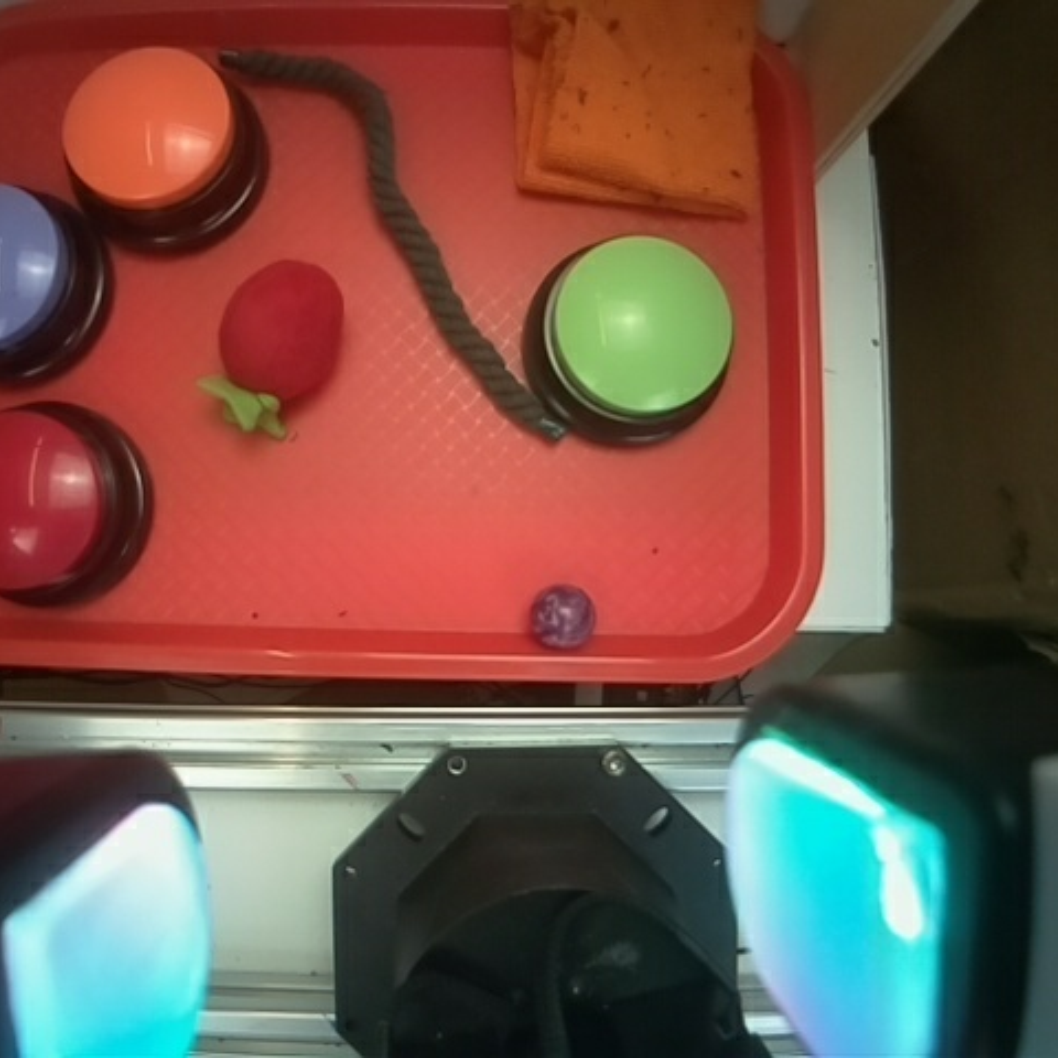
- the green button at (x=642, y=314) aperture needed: 7 centimetres
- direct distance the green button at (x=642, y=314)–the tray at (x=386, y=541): 13 centimetres
